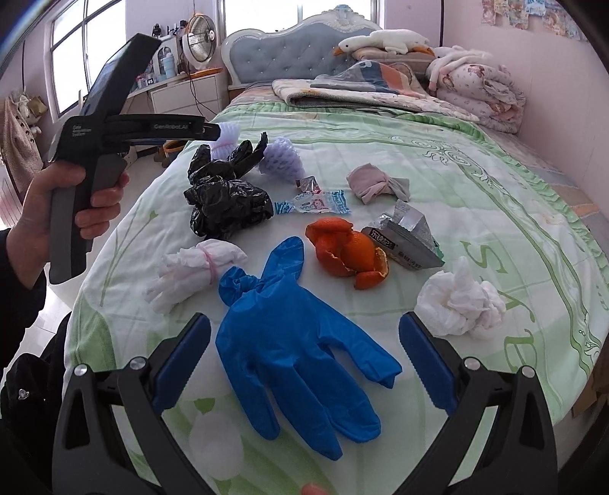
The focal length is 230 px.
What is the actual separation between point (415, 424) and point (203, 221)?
23.2 centimetres

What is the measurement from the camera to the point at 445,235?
230mm

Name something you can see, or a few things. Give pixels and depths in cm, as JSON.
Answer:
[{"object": "green bedspread", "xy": [476, 183], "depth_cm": 34.2}, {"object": "blue glove", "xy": [289, 343], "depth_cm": 12.2}, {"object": "candy wrapper", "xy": [316, 202], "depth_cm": 25.4}, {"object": "white tissue wad", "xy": [461, 301], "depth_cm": 13.4}, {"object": "silver packet", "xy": [407, 236], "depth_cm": 17.5}]

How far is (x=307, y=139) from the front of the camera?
44.0cm

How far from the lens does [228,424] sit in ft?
0.36

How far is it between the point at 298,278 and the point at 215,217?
8.9 cm

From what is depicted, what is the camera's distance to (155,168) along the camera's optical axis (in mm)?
1707

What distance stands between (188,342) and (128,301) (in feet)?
0.45

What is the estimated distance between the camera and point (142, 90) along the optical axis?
122.1 centimetres

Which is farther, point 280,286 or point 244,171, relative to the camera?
point 244,171

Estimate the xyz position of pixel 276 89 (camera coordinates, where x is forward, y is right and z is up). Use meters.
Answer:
(0.938, -0.143, 0.760)

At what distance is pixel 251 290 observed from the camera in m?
0.14

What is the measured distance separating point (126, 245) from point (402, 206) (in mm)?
295

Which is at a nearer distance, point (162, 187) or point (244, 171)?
point (244, 171)

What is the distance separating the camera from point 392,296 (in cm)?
17.5

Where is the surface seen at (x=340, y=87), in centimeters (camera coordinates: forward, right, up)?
(96.7, 17.0, 80.1)

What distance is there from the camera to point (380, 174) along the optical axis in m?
0.26

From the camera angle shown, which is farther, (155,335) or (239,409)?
(155,335)
